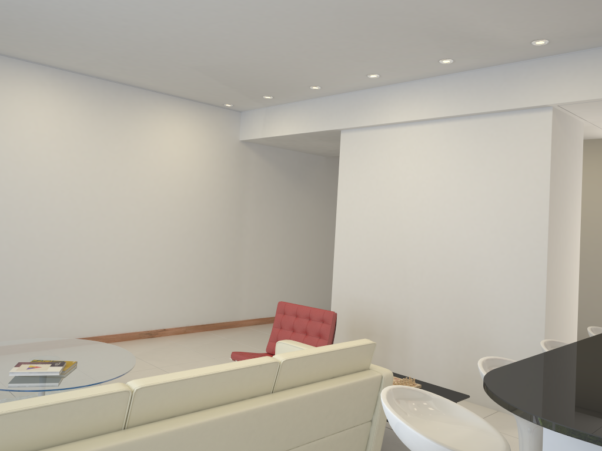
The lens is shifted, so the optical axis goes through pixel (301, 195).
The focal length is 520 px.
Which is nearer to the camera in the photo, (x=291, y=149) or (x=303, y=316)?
(x=303, y=316)

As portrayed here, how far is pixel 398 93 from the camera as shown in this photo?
570 cm

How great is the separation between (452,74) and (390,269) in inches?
85.0

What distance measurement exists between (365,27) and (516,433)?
351 cm

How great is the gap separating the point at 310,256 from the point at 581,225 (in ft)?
13.6

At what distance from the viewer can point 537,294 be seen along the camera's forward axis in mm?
4565

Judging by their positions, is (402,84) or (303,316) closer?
(303,316)

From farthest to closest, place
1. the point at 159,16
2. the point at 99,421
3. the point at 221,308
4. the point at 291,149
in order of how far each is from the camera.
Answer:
the point at 291,149
the point at 221,308
the point at 159,16
the point at 99,421

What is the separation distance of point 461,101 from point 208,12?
8.55 feet

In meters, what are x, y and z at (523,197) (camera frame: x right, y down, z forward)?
(2.02, 0.03, 4.72)

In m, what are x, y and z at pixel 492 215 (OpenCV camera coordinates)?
(1.81, 0.20, 4.91)

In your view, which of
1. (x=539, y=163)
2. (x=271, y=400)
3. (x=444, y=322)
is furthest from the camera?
(x=444, y=322)

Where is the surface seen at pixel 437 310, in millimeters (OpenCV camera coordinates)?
(1374, 1168, 5254)

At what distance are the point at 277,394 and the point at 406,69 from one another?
364 centimetres

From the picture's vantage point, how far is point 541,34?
409 cm

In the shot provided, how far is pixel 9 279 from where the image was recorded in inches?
220

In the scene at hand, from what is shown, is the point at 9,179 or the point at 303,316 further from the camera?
the point at 9,179

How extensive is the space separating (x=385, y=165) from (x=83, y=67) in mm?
3568

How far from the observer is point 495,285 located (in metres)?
4.84

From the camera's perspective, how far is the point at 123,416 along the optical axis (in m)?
2.06

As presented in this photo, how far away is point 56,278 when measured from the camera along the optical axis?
5917 mm

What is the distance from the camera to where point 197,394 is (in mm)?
2282

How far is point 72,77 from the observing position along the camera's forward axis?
6.03 metres
